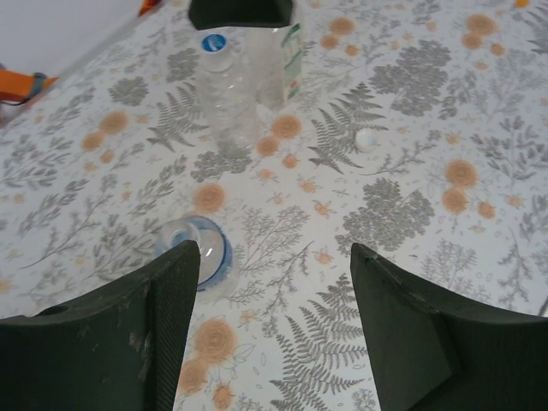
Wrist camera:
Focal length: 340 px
Scanning the image from left to right, would you reach the blue-and-white cap at (x=214, y=41) after or before the gripper?
Before.
Would a small move of the gripper to the camera's right take it farther from the loose white cap at (x=366, y=139)?
No.
If I drag the loose white cap at (x=366, y=139) straight toward the blue-and-white cap at (x=214, y=41), which way does it move in the image, left or right?
Left.
